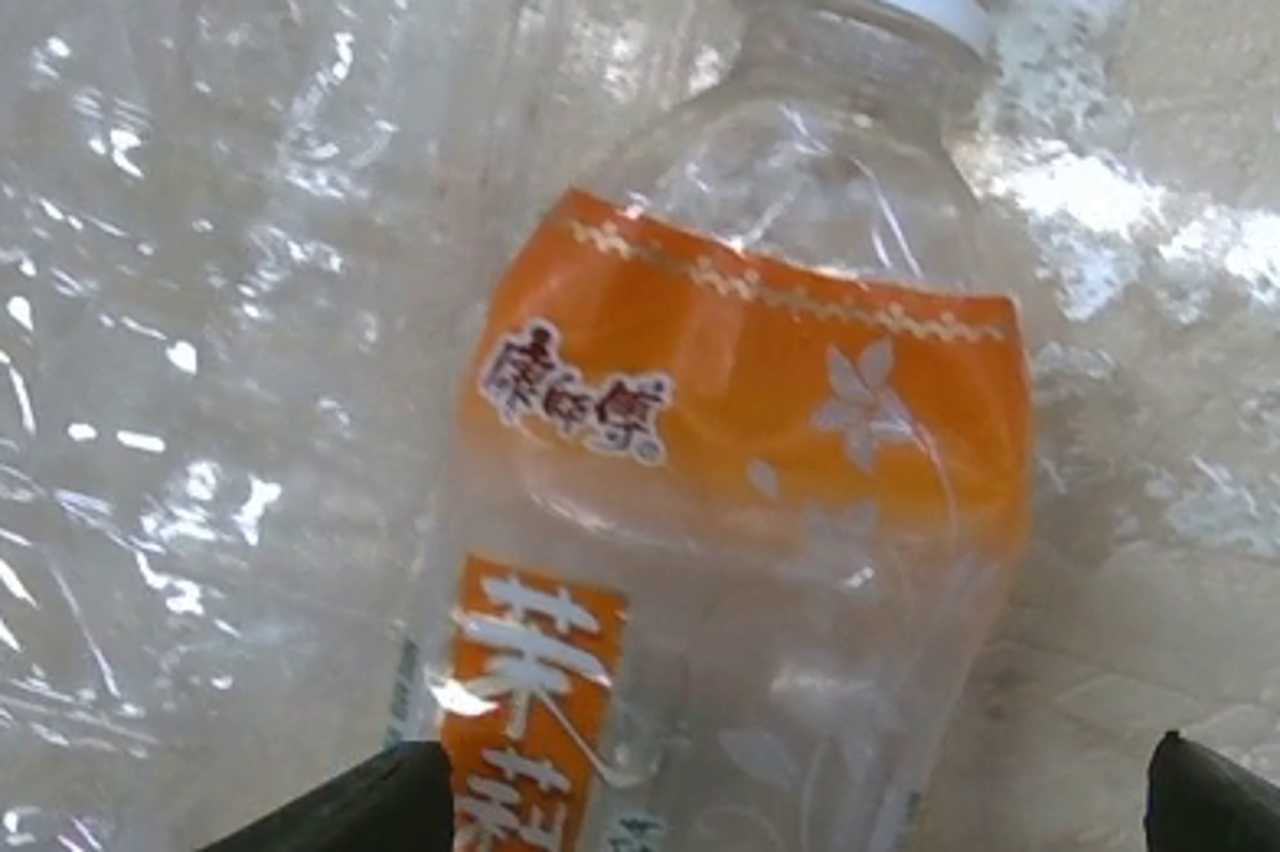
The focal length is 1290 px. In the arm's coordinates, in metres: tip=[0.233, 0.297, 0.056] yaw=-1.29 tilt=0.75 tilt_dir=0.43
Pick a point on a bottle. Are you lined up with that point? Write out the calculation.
Bottle: at (733, 533)
Going straight down, the gripper lands at: (795, 769)
Error right in the picture ~ -0.007 m
Error up in the picture ~ 0.027 m
Picture right, in the arm's axes = (cos(yaw), sin(yaw)) = (cos(-1.29), sin(-1.29)) = (0.277, -0.961)
Picture up, in the arm's axes = (-sin(yaw), cos(yaw)) = (0.961, 0.277)
Move = error right * picture right + error up * picture up = -0.007 * (0.277, -0.961) + 0.027 * (0.961, 0.277) = (0.024, 0.014) m
New position = tip + move = (0.233, 0.297) + (0.024, 0.014) = (0.257, 0.311) m
Length of the move = sqrt(0.024**2 + 0.014**2) = 0.028 m
Lined up (within 0.02 m)? 0.028 >= 0.02, so no
